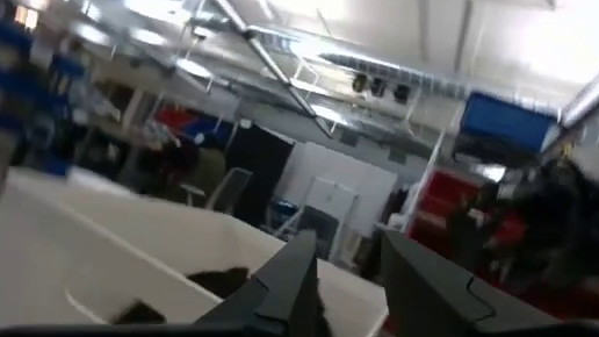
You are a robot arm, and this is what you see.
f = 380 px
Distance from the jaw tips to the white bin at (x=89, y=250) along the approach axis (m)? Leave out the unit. 0.096
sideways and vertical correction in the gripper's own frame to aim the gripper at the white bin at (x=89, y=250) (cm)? 14.6 to the left; 5.7 down
